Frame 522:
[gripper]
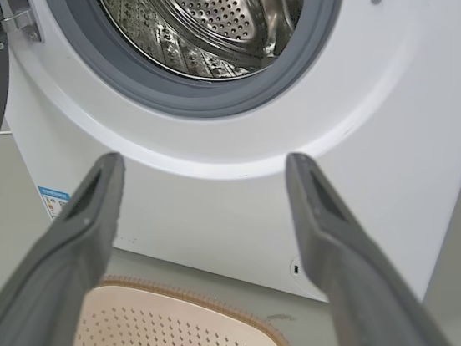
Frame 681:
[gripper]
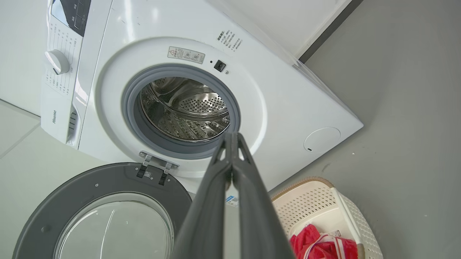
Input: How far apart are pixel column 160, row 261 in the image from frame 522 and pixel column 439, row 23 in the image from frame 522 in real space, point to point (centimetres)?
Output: About 55.8 centimetres, straight-line.
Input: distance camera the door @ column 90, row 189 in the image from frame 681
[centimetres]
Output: Estimated at 49.7 centimetres.
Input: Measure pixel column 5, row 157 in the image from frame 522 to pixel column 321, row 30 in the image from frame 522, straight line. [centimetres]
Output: Approximately 93.9 centimetres.
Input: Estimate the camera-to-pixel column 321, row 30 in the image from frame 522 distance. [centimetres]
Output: It's roughly 39.1 centimetres from the lens.
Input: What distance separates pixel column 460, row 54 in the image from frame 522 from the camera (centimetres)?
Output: Close to 35.1 centimetres.
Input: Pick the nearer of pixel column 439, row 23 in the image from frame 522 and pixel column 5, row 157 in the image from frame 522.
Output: That would be pixel column 439, row 23 in the image from frame 522.
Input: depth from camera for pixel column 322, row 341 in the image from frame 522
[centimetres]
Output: It's 61.3 centimetres away.
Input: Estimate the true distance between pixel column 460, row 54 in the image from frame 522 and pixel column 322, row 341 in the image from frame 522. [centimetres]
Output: 43.1 centimetres or so.
